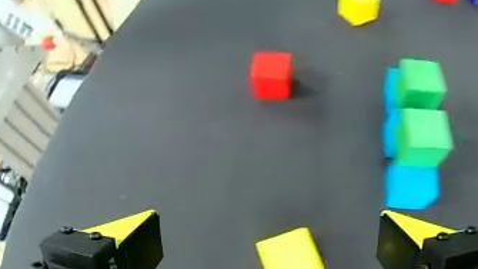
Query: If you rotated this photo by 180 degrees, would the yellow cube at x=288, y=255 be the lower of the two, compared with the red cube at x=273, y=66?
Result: No
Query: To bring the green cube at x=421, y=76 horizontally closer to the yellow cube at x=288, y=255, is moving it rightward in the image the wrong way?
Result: Yes
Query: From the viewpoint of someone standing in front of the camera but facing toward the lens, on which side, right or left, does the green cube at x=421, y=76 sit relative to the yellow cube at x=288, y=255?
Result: Left
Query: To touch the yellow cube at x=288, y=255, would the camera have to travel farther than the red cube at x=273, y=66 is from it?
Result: No
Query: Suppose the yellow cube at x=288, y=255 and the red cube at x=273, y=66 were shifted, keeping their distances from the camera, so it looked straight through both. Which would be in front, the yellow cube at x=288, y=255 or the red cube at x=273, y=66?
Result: The yellow cube
